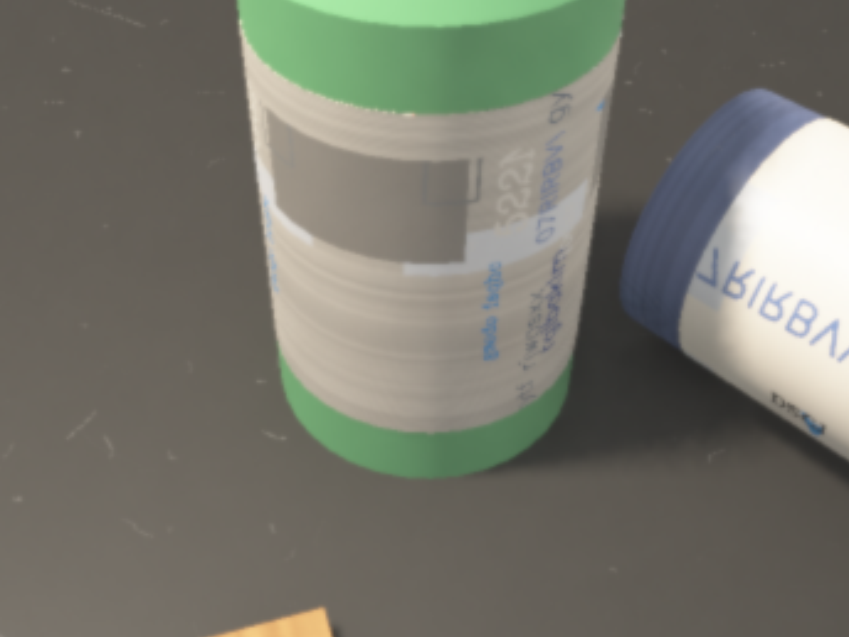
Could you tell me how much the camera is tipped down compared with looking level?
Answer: 46 degrees.
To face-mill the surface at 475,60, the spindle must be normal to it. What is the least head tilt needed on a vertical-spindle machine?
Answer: 90 degrees.
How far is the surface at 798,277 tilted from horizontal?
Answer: 53 degrees.
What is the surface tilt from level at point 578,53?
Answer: 90 degrees.
